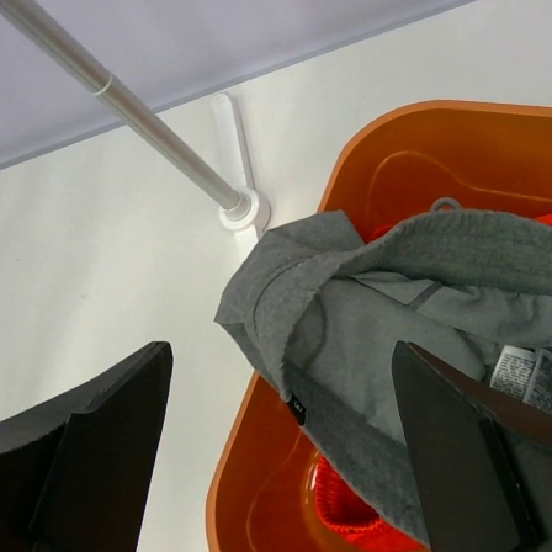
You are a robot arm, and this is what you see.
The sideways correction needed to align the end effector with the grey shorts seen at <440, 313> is 10.4cm to the right.
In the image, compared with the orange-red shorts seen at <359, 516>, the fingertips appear higher.
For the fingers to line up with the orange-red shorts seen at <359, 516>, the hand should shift 5.8cm to the right.
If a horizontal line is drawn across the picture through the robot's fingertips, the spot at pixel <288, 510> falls below it.
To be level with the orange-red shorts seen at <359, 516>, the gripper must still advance 2.3cm.
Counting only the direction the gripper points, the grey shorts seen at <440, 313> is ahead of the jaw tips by 11.0cm.
